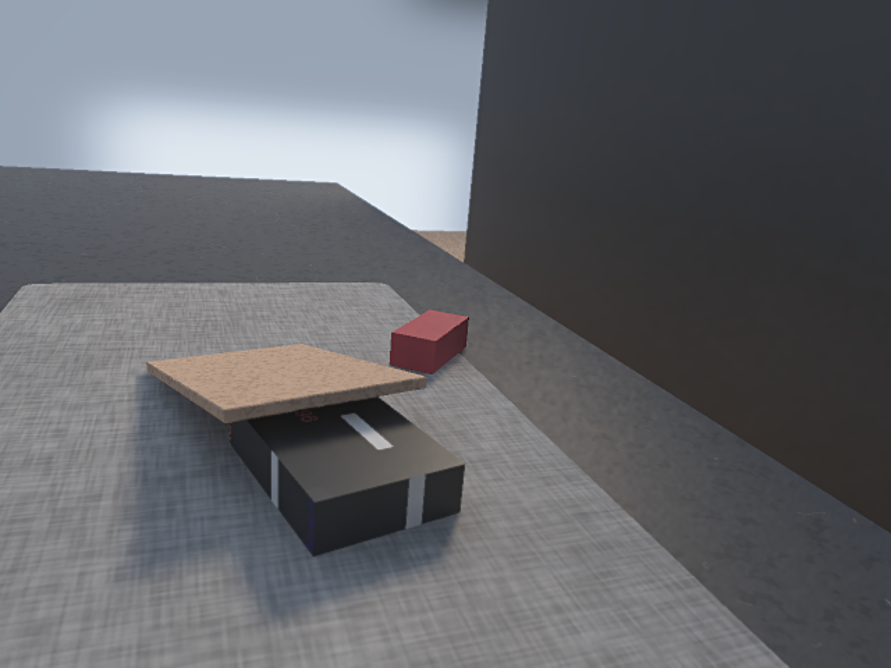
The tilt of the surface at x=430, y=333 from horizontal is 1 degree.
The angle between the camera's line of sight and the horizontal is 18 degrees.
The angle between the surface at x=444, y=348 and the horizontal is 90 degrees.
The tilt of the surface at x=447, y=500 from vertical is 0 degrees.
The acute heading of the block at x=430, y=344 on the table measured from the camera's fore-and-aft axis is 20 degrees.
